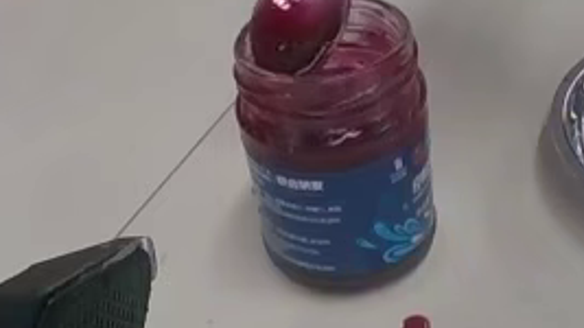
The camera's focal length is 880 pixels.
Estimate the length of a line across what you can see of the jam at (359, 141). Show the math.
Real span ≈ 5.4 cm
Edges: (249, 166), (426, 127)
Span in pixels = sqrt((426 - 249)^2 + (166 - 127)^2) = 181 px
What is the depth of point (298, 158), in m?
0.25
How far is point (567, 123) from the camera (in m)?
0.31
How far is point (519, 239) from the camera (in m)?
0.29
